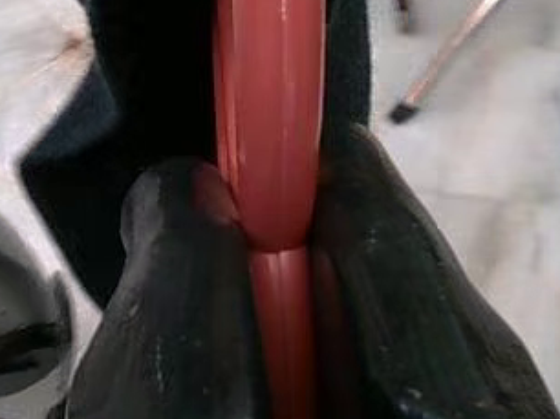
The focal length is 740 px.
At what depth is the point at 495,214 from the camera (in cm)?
90.6

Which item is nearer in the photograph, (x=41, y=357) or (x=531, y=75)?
(x=41, y=357)

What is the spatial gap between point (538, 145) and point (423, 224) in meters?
0.919

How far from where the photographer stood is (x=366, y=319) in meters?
0.063

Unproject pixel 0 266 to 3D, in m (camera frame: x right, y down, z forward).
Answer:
(-0.139, 0.028, 0.354)

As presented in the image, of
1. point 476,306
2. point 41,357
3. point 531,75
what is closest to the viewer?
point 476,306

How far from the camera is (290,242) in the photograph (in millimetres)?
75

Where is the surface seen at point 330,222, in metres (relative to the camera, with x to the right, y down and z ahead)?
(0.005, 0.001, 0.073)

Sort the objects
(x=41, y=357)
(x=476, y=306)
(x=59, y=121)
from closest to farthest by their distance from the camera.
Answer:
1. (x=476, y=306)
2. (x=59, y=121)
3. (x=41, y=357)

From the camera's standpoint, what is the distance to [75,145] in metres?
0.113

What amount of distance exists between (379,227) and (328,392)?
0.016m

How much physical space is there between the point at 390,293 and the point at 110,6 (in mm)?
53

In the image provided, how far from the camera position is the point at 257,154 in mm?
72

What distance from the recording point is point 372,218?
71 mm

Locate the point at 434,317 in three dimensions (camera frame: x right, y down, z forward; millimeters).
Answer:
(13, 9, 63)

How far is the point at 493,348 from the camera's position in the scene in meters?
0.066

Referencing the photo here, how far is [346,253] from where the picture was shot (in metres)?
0.068

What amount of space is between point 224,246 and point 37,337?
1.222ft

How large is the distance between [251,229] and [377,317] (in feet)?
0.058

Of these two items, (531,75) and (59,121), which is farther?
(531,75)

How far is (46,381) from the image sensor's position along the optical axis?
0.472m
